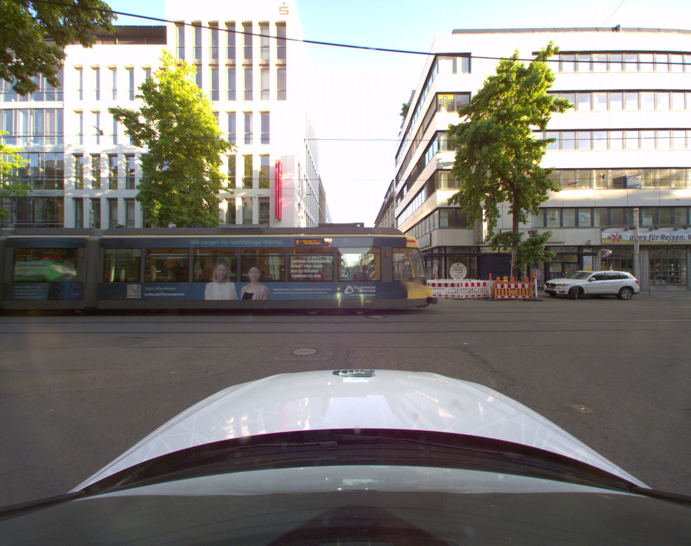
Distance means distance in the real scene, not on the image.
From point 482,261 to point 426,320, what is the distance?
49.9 feet

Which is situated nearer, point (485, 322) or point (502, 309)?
point (485, 322)

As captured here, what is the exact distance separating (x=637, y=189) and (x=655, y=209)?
227cm

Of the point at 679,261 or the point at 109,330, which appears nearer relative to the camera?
the point at 109,330

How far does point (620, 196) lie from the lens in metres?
20.4

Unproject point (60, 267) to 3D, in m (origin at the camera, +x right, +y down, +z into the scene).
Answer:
(-10.76, -0.17, 9.61)

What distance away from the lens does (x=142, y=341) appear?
6042mm

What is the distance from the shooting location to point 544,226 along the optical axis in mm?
20590

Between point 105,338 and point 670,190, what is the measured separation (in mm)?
35200

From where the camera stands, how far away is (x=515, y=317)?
882 cm

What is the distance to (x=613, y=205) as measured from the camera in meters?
20.5

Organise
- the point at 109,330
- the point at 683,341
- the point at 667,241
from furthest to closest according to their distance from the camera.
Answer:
the point at 667,241 > the point at 109,330 > the point at 683,341

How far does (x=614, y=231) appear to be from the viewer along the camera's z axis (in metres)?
20.4

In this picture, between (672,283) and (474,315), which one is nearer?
(474,315)

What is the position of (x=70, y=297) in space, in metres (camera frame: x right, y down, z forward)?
(-10.32, 0.93, 9.55)

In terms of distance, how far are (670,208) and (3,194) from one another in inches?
1951

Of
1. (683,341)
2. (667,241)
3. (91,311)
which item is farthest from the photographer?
(667,241)

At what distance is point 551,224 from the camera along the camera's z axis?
2120cm

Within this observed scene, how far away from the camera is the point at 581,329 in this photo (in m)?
6.92

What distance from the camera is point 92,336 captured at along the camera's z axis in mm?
6419

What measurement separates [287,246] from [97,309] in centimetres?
783

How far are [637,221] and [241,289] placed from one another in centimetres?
3024

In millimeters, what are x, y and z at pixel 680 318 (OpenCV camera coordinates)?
(10929, 1524, 8553)
